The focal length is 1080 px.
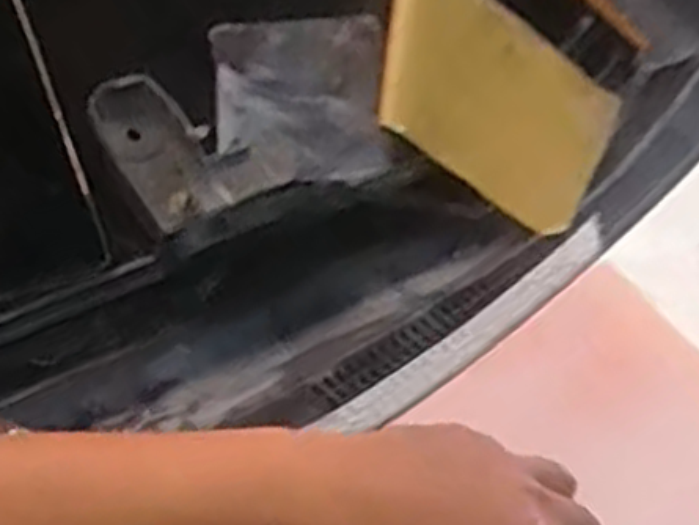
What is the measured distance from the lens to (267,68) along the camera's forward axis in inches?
25.85

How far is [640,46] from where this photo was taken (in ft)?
2.577

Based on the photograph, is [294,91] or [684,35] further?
[684,35]

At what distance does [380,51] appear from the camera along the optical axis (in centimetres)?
71.3

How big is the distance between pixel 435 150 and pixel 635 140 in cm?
16.4

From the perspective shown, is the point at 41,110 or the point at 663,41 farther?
the point at 663,41

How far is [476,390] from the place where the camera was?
1.931 feet

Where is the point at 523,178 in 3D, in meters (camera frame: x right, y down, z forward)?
(0.106, -0.051, 0.703)

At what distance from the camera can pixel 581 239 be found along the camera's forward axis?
0.682 m

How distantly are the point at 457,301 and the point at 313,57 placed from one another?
180mm

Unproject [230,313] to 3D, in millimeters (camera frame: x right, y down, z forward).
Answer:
(-65, 28, 584)

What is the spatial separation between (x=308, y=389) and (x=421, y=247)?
147 millimetres

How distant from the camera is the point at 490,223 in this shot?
2.257 ft

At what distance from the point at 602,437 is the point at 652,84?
315 mm

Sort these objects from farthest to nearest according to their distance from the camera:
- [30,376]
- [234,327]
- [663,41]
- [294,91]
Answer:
[663,41] > [294,91] > [234,327] > [30,376]

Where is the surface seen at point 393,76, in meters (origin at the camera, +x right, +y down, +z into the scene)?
(0.025, -0.112, 0.677)

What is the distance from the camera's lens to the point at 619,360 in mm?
629

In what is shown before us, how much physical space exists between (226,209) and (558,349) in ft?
0.659

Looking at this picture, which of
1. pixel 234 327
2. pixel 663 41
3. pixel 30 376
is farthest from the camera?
pixel 663 41

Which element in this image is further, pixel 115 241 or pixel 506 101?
pixel 506 101

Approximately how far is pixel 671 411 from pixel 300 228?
22.4cm

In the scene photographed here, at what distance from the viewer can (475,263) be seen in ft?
2.229

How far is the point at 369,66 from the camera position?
706 millimetres
